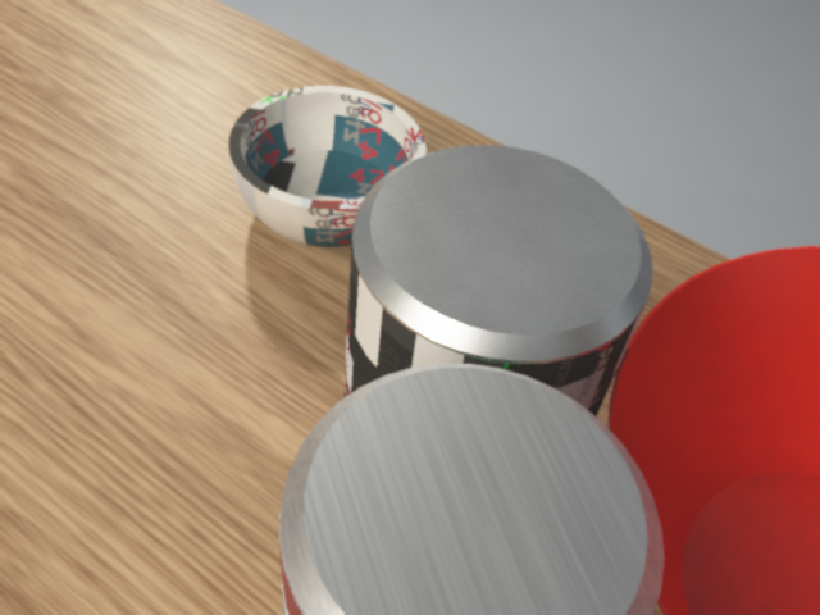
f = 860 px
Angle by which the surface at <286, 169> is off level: 0 deg
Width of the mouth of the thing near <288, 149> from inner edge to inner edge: 7.0 centimeters
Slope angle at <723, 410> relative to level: 59 deg
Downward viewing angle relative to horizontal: 48 deg
